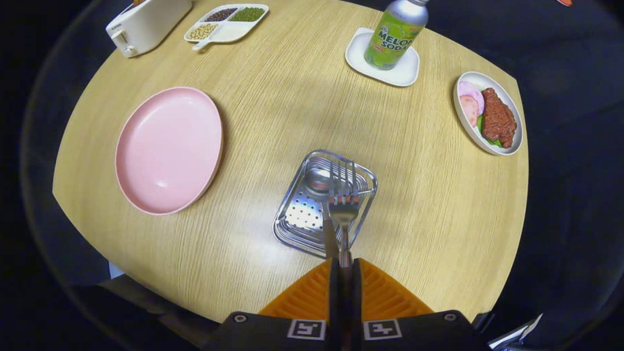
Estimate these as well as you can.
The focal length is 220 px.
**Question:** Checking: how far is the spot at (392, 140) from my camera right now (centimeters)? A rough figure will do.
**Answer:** About 32 centimeters.

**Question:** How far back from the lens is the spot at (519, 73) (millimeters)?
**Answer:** About 385 millimeters.

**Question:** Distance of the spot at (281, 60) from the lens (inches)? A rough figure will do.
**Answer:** About 14 inches.

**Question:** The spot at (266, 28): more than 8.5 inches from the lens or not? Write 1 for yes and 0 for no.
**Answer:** 1

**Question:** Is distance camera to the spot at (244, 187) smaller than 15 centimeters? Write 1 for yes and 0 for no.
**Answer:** 0

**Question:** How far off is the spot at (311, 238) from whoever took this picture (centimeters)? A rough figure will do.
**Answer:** About 28 centimeters.

